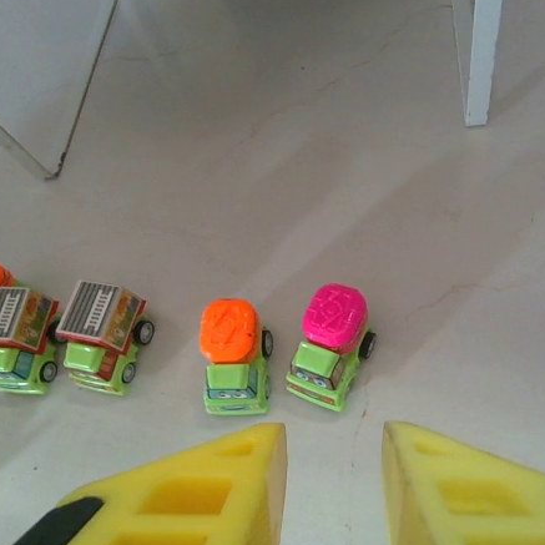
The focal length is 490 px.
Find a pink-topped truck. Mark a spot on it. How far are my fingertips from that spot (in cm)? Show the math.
Where the fingertips would meet: at (335, 447), depth ~ 9.4 cm
Pink-topped truck: at (339, 339), depth ~ 20.9 cm
Forward = object depth - fingertip depth = 20.9 - 9.4 = 11.5 cm
Right of the fingertips ~ 0.4 cm
Down from the fingertips ~ -0.5 cm
Straight-line distance = sqrt(forward**2 + right**2 + down**2) = sqrt(11.5**2 + 0.4**2 + (-0.5)**2) = 11.5 cm
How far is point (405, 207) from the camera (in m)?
0.27
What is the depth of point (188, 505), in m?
0.07
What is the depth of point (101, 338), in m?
0.23
